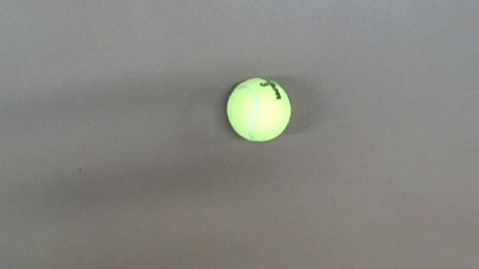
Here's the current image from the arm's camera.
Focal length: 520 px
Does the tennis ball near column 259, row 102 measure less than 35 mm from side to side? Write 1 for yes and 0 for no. 0
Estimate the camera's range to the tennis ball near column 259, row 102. Maybe 52.9 cm.
